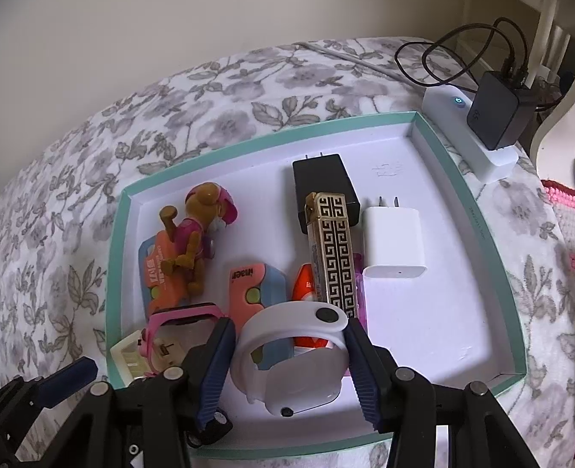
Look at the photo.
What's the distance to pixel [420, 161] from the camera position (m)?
0.206m

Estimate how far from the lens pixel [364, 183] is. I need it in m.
0.204m

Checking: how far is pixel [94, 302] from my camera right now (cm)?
20.6cm

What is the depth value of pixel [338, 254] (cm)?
14.1cm

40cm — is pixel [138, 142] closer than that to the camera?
yep

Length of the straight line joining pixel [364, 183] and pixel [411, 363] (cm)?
14.0cm

